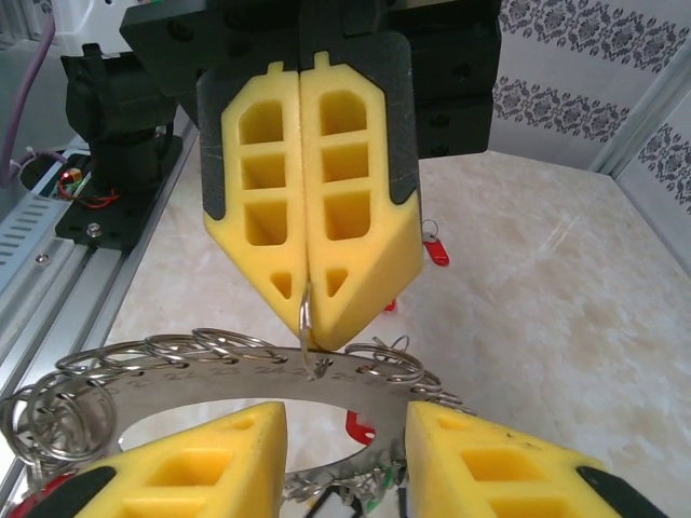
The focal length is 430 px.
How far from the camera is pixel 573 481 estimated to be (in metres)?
0.060

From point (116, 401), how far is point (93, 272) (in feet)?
1.063

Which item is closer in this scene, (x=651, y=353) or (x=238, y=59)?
(x=238, y=59)

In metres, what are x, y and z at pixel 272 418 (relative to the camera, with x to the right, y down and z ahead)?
(-0.014, 0.030, 0.082)

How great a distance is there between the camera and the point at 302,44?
10.0 cm

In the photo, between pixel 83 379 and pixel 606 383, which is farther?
pixel 606 383

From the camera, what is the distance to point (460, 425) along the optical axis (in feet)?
0.257

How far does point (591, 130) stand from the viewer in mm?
778

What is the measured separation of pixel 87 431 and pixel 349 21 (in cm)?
11.7

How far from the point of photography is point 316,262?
0.095m

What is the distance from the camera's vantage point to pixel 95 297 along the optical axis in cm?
36.2

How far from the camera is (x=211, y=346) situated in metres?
0.103

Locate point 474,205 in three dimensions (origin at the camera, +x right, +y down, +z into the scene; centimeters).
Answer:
(18.2, -8.2, 59.9)

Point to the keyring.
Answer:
(164,357)

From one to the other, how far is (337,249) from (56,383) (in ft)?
0.236

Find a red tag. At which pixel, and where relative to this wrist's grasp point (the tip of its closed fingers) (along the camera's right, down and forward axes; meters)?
(435, 250), offset (0.106, -0.050, 0.411)

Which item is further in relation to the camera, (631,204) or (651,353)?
(631,204)

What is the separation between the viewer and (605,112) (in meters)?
0.754

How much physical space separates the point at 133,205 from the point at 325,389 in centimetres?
39.6
